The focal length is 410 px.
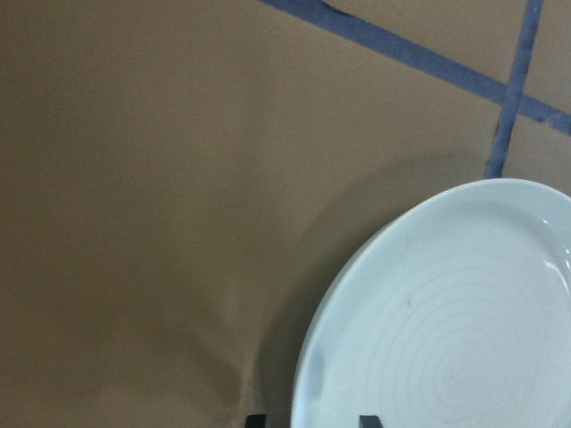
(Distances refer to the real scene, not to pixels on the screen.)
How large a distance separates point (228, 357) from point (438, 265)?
10.2 cm

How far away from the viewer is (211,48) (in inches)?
6.25

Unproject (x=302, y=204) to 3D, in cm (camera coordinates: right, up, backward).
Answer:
(0.7, 0.5, -17.8)

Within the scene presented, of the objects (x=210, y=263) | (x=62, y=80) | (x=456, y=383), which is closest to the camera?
(x=62, y=80)

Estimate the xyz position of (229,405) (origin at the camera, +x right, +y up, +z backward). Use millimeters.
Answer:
(-24, -79, -174)

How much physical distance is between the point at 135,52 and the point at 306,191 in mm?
85

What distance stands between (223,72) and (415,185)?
0.102 meters

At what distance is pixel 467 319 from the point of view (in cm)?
20.0

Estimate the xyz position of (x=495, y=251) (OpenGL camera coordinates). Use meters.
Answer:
(0.102, -0.017, -0.201)

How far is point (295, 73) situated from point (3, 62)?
10.4 cm

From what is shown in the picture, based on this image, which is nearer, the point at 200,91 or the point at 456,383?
the point at 200,91

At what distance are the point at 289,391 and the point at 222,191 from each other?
93 mm

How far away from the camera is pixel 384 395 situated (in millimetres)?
186

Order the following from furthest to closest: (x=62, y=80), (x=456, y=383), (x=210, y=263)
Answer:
1. (x=456, y=383)
2. (x=210, y=263)
3. (x=62, y=80)

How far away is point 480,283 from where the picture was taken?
0.659ft

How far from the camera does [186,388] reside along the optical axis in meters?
0.167

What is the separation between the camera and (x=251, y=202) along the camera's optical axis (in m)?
0.170

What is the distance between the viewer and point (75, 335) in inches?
5.92

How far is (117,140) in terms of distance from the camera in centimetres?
15.0

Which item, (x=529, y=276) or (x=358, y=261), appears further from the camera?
(x=529, y=276)

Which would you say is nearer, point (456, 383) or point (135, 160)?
point (135, 160)

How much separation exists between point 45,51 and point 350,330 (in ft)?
0.509

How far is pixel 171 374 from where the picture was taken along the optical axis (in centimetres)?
16.4
